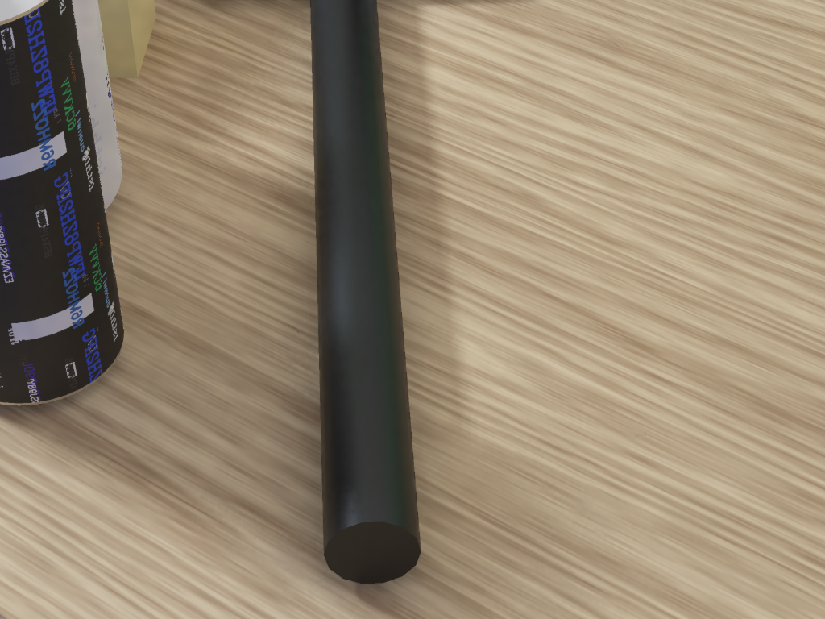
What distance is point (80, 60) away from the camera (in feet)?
1.416

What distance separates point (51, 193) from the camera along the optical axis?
1.425 ft

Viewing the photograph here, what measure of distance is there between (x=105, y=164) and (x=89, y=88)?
0.031 m

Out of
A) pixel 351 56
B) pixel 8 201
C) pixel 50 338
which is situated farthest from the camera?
pixel 351 56

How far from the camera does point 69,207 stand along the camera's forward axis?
44.2 cm

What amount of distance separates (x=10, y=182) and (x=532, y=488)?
0.163m

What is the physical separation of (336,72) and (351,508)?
19.6 cm

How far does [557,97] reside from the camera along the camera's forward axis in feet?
1.966

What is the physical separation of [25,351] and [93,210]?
4.5 centimetres

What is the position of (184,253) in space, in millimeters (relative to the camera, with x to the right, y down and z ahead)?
(-74, -18, 534)

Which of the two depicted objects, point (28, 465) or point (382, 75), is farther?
point (382, 75)

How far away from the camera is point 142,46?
614 mm

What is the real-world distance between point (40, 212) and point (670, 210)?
0.711 ft

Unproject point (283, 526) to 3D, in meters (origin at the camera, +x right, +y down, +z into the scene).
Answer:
(-0.035, 0.059, 0.448)

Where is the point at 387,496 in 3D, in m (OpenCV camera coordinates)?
(-0.007, 0.048, 0.424)

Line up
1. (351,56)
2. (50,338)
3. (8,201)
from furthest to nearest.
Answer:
(351,56) > (50,338) > (8,201)

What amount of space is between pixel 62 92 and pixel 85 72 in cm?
8.6

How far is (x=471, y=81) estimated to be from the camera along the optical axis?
0.606m

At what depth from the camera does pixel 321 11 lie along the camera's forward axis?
0.601 metres

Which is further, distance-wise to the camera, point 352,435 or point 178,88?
point 178,88

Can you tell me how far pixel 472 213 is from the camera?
549mm

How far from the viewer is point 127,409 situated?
48.1 cm

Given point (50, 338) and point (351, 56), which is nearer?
point (50, 338)
